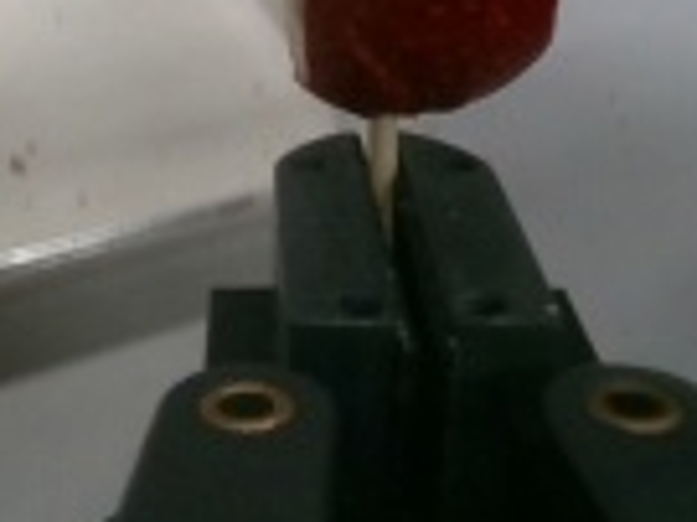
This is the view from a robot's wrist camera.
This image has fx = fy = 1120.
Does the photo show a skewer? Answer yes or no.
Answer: Yes
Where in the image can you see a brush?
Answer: Not in the image
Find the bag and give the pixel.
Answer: Can't see any bag
